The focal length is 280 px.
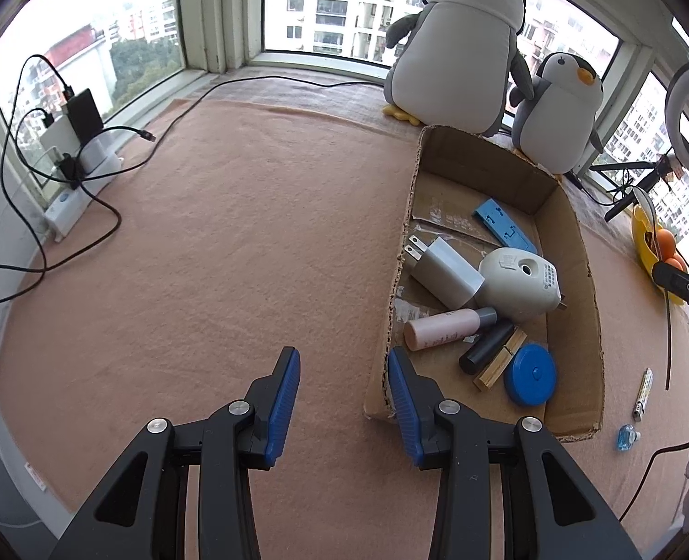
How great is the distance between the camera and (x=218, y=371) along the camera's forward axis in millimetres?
169

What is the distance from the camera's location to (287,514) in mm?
128

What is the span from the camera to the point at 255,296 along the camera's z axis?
19.8 centimetres

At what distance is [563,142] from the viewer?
285mm

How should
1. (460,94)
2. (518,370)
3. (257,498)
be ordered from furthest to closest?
(460,94) → (518,370) → (257,498)

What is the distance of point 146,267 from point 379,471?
23.8 centimetres

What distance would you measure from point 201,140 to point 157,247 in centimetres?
16.2

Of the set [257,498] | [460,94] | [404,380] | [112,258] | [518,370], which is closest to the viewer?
[404,380]

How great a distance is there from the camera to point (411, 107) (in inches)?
12.86

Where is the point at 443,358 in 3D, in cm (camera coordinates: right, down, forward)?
(6.9, 5.6, 18.5)

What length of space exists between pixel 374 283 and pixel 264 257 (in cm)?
8.8

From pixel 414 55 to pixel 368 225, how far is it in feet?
0.85

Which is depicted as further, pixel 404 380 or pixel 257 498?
pixel 257 498

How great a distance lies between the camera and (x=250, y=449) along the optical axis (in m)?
0.07

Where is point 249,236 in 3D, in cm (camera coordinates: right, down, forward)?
(-7.8, -3.6, 22.2)

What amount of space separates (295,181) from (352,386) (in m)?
0.19

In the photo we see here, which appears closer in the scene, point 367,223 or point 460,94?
point 367,223

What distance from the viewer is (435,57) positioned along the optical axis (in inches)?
10.26

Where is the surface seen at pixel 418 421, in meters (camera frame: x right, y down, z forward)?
(0.022, 0.042, 0.074)

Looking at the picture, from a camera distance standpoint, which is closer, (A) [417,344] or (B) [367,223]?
(A) [417,344]

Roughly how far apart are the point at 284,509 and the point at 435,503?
10.0 centimetres

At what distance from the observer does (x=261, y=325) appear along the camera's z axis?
0.19m

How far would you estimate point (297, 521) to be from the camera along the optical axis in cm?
12.7
